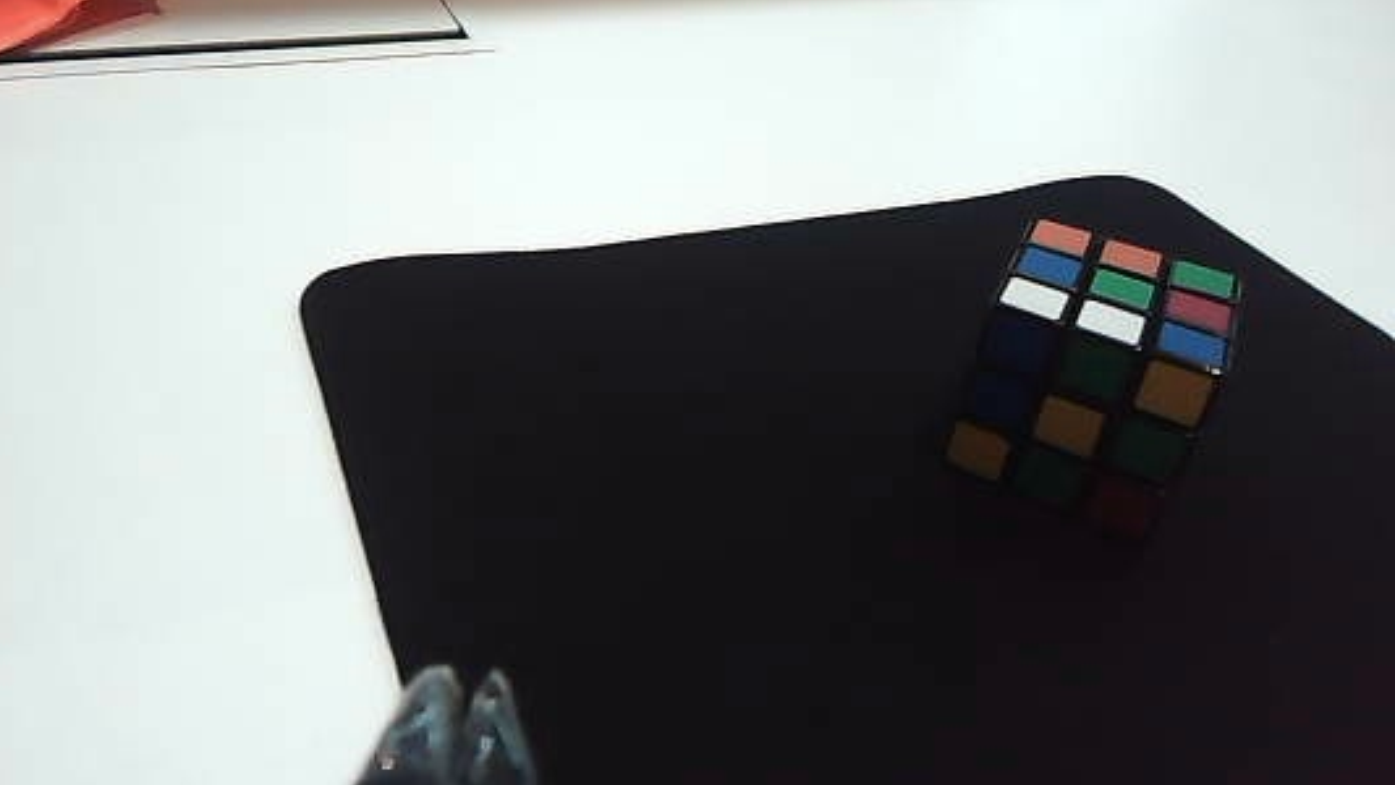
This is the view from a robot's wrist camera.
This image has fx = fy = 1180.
What depth does the camera see the cube at? Roughly is fine. Answer: around 31 centimeters
Okay, and how long is the cube? Roughly is fine. Answer: around 8 centimeters
